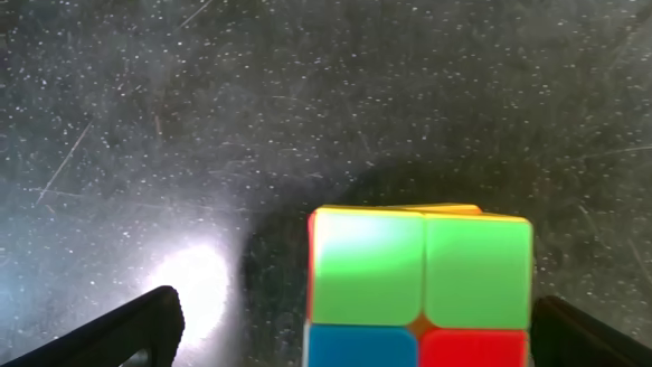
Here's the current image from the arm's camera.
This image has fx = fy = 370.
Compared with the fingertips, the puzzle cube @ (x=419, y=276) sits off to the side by 0.5 in to the right.
